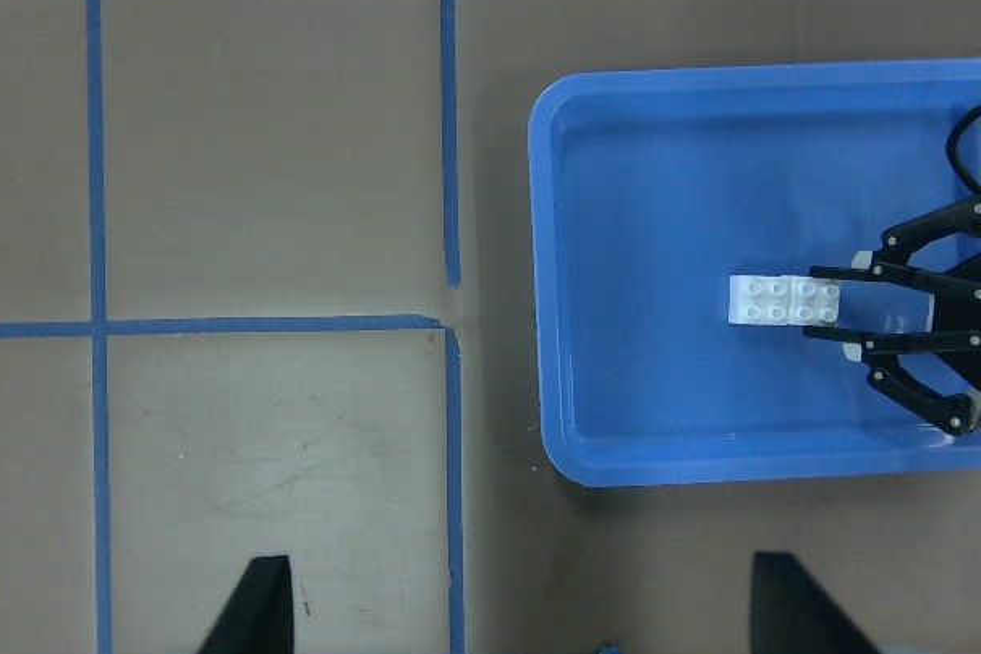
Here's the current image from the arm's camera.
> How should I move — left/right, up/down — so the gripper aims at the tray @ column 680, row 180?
That's 13.0 centimetres to the right and 9.4 centimetres up.
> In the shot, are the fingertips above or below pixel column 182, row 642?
The fingertips appear above pixel column 182, row 642 in the shot.
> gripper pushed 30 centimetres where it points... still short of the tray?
Yes
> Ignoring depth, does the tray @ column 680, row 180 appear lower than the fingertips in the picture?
No.
